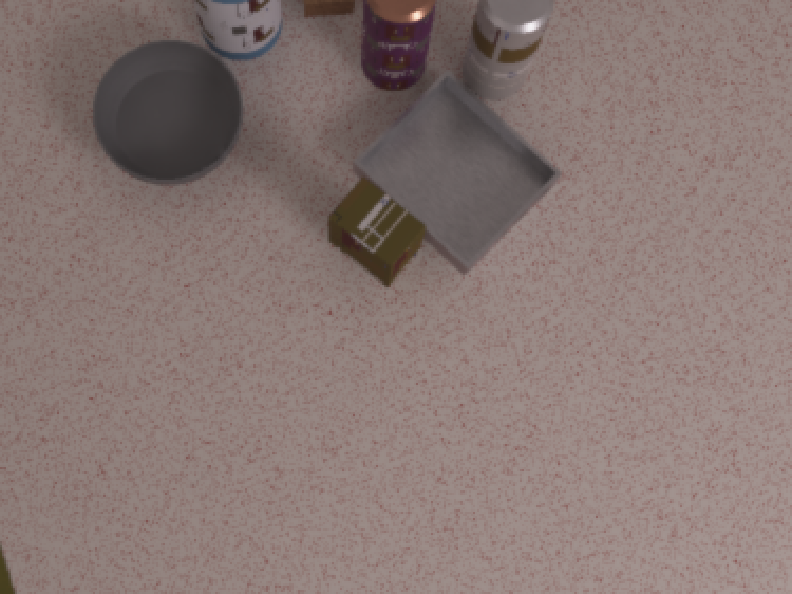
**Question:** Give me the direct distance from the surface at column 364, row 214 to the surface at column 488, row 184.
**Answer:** 130mm

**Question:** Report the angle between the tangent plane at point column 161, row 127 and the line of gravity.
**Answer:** 90 degrees

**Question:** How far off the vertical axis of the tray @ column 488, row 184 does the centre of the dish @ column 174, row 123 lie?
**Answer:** 231mm

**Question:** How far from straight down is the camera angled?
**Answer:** 13 degrees

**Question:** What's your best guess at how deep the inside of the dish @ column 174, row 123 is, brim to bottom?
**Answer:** 28mm

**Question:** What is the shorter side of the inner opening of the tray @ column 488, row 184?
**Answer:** 101mm

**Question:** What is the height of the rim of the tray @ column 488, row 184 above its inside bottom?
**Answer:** 22mm

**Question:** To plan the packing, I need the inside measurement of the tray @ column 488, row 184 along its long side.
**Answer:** 117mm

